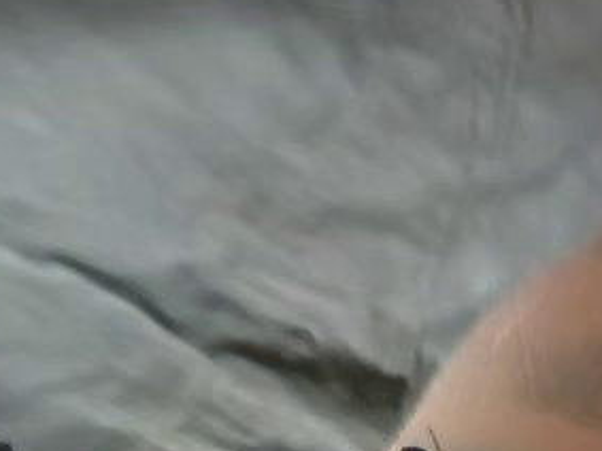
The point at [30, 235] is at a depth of 0.184 m.
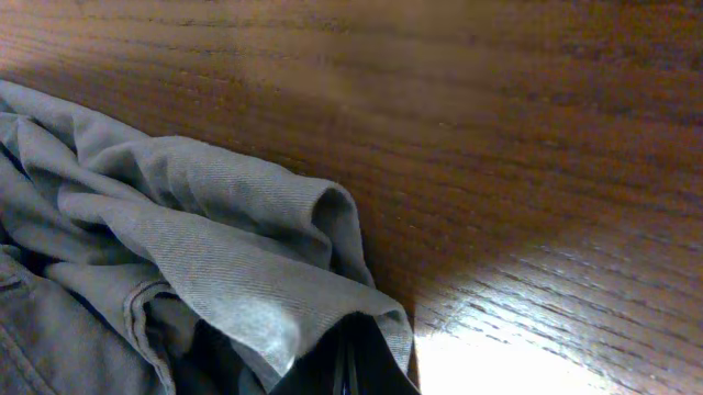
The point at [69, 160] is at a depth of 0.130 m.
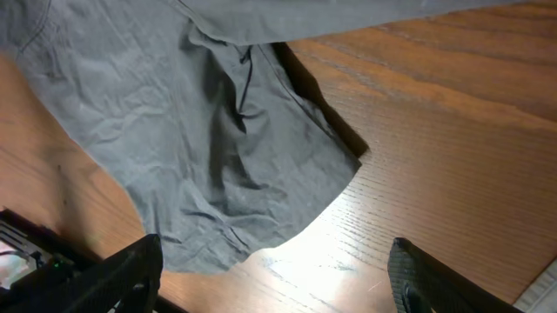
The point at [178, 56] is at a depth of 0.303 m.
